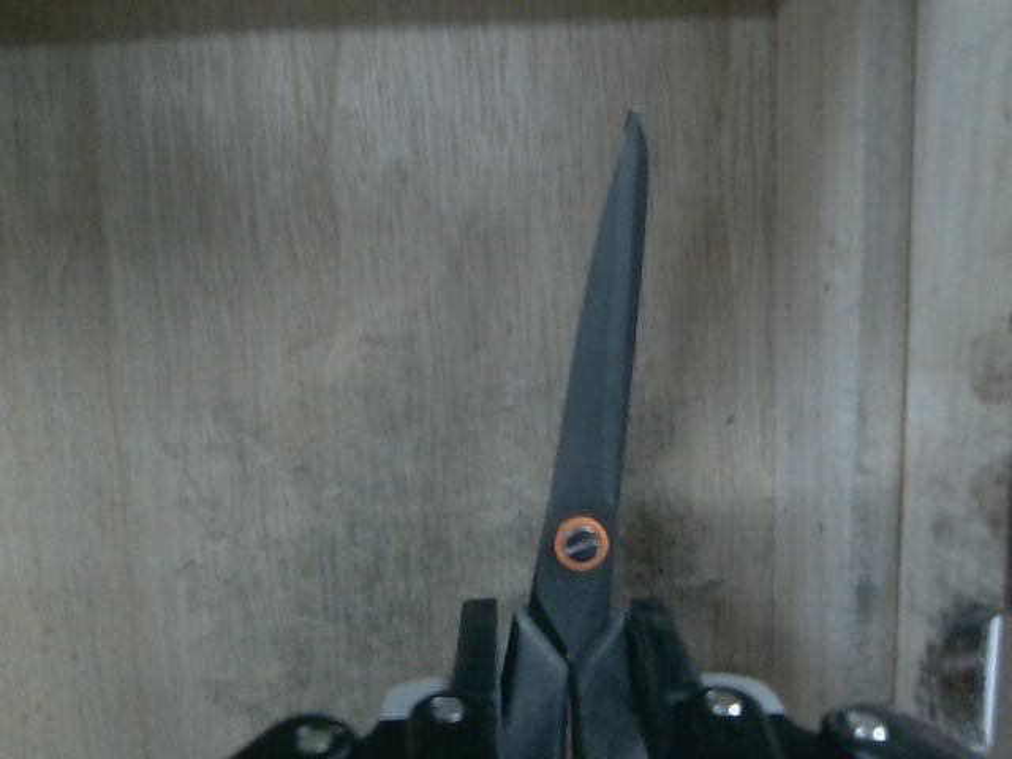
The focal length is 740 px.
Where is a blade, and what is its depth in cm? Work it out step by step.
Location: (571, 596)
Edges: (565, 651), (609, 190)
Apparent size = sqrt((609 - 565)^2 + (651 - 190)^2) = 463 px
Real size ≈ 8.9 cm
Distance from the camera = focal length * real size / apparent size = 740 * 8.9 / 463 = 14.2 cm
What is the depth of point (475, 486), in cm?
17.8
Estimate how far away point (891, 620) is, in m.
0.151
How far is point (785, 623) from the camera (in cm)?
18.6
